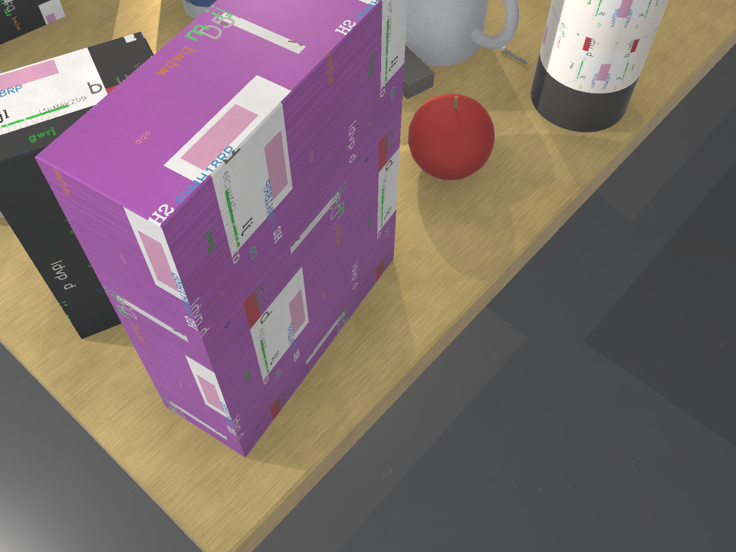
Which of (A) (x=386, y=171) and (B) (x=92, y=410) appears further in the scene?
(B) (x=92, y=410)

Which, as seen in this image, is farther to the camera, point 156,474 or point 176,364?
point 156,474

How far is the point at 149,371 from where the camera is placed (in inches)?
16.75

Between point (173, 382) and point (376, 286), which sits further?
point (376, 286)

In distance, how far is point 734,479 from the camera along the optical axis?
121.4 cm

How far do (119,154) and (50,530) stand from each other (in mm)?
1058

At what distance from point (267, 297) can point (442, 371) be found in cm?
97.5

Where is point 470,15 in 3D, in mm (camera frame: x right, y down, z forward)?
(80, -203, 601)

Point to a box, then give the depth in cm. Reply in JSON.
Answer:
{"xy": [241, 198], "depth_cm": 30.4}

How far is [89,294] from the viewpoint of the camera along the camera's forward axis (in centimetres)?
46.2

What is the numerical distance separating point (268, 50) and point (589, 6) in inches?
11.08

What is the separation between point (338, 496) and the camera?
1.20 m

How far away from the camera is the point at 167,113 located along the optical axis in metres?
0.29

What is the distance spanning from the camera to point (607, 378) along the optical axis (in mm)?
1310

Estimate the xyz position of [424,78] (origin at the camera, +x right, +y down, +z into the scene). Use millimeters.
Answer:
(44, -155, 606)

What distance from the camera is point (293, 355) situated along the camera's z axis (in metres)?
0.44

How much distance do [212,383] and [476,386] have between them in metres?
0.97

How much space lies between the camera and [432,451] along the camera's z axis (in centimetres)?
123.8
